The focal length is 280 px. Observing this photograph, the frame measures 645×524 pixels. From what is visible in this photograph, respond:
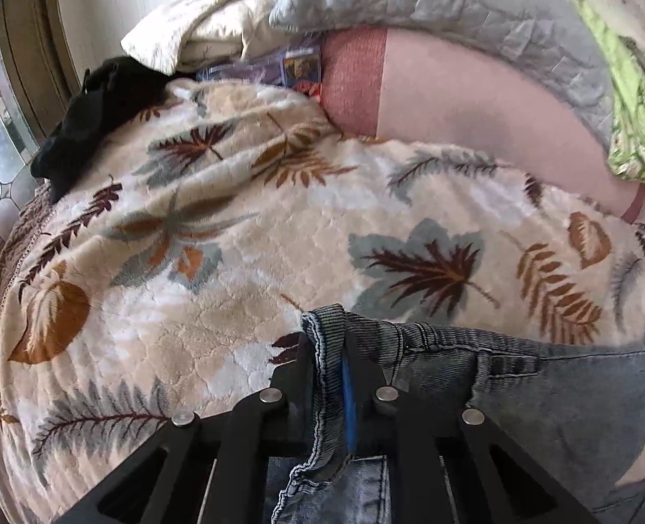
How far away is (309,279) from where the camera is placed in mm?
249

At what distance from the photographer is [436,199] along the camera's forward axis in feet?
1.042

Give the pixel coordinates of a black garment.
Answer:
[90,118]

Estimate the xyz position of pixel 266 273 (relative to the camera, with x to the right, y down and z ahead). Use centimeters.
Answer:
(-5.0, 1.0, 24.8)

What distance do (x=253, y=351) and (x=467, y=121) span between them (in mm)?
431

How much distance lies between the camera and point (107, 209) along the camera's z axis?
0.285 metres

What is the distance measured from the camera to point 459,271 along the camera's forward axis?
0.854 ft

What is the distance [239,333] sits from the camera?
0.214 metres

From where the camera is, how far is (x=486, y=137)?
0.366 meters

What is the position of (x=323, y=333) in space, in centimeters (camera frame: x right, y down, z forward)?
(0.0, 3.1, 12.1)

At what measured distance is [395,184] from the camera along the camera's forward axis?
33.1 centimetres

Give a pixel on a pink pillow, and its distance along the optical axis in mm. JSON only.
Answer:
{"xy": [462, 113], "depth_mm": 353}

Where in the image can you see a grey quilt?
(438,3)

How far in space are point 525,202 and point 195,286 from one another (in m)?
0.434

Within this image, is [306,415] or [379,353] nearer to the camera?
[306,415]

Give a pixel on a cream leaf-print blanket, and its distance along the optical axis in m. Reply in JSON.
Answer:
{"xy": [242, 238], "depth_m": 0.268}

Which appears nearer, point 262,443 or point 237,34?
point 262,443

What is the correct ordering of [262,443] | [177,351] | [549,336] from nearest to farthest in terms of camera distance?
1. [262,443]
2. [177,351]
3. [549,336]

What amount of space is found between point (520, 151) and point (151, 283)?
55.2cm

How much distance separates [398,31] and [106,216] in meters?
0.483

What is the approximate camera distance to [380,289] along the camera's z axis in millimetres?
247
